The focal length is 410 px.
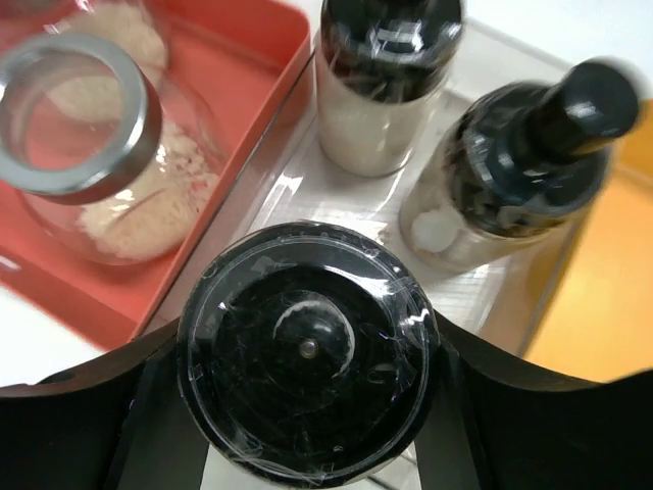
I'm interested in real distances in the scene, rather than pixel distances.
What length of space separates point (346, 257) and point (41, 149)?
0.136 metres

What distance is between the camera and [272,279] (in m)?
0.092

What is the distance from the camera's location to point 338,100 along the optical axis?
7.13 inches

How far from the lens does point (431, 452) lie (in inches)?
4.02

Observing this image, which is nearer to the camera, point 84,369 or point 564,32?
point 84,369

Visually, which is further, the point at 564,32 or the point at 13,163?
the point at 564,32

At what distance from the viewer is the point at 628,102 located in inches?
4.33

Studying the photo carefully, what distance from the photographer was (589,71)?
0.367 feet

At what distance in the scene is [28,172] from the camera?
14.8cm

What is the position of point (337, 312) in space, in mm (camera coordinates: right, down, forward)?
(2, 15, 90)

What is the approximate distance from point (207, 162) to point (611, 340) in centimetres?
25.9

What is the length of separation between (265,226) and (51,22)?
0.617 ft

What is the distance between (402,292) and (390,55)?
0.100m

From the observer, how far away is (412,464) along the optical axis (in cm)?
22.3

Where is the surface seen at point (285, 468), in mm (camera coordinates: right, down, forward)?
(-10, 48, 88)

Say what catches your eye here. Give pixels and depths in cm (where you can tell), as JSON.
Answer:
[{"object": "clear tray", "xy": [305, 179]}, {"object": "black-capped bottle", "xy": [308, 351], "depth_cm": 9.0}]

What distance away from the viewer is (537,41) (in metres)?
0.275

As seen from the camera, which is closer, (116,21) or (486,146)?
(486,146)
